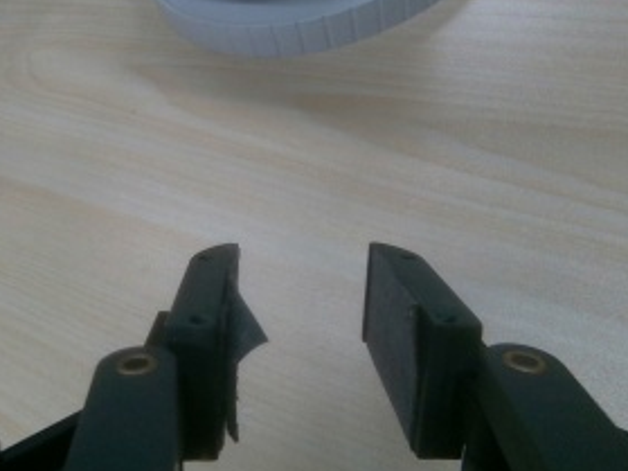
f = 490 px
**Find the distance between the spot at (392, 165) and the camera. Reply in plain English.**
I'd estimate 17.0 cm.

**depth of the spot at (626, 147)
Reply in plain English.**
15.6 cm or so.

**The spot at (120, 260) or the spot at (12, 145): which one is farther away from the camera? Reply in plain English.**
The spot at (12, 145) is more distant.

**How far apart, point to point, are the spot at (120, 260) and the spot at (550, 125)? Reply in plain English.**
The distance is about 15.3 cm.

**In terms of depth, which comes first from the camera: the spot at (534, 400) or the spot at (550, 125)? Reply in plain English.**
It looks like the spot at (534, 400) is nearer.

